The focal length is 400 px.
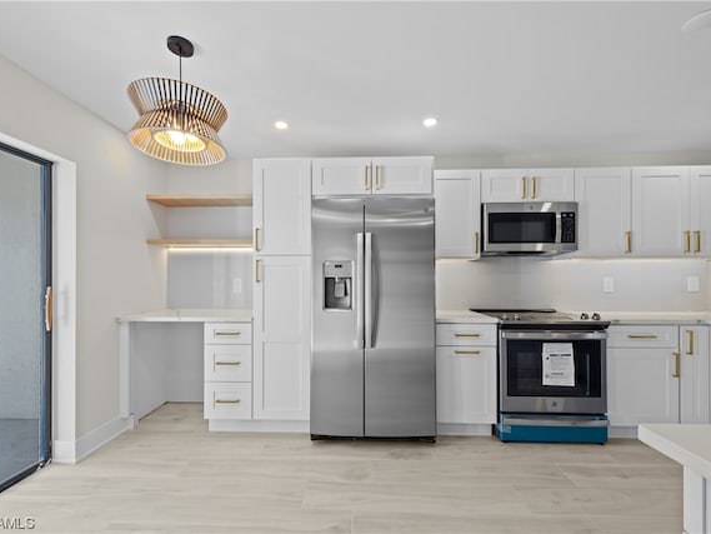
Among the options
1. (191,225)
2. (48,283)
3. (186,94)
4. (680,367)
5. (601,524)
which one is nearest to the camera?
(186,94)

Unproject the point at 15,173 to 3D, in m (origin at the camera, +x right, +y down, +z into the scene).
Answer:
(-2.01, -0.55, 2.34)

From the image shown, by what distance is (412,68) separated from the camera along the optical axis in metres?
2.20

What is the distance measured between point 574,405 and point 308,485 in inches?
79.3

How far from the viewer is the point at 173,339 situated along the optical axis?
12.7 feet

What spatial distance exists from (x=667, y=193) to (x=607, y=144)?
0.61 meters

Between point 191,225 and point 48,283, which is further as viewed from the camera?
point 191,225

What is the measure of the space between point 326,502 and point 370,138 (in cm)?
258

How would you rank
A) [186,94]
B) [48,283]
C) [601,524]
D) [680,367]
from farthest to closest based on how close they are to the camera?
[680,367] → [48,283] → [601,524] → [186,94]

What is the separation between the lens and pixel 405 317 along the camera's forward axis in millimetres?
2940

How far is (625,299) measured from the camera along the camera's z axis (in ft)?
11.9

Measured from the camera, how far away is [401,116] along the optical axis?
2.84 metres

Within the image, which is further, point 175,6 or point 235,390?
point 235,390

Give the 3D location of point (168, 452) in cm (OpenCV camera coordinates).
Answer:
(-131, 129, 278)

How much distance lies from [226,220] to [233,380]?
62.7 inches

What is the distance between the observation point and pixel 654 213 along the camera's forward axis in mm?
3317

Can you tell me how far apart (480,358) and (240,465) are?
73.3 inches

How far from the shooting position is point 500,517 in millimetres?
2063

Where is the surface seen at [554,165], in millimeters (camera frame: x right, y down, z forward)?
(1813, -924, 3675)

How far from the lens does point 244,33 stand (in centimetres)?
188

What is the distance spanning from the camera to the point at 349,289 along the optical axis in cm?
297

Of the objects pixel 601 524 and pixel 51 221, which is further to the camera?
pixel 51 221

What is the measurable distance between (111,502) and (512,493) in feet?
7.29
